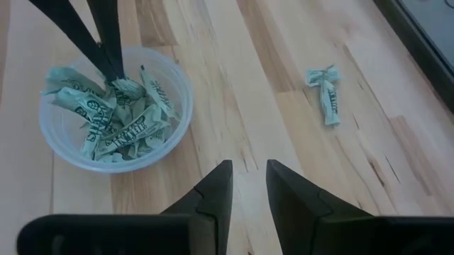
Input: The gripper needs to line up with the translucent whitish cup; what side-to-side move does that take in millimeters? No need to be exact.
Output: 130 millimetres to the left.
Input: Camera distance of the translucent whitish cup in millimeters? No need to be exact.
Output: About 163 millimetres.
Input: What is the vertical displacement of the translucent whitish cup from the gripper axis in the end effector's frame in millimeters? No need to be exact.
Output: 3 millimetres up.
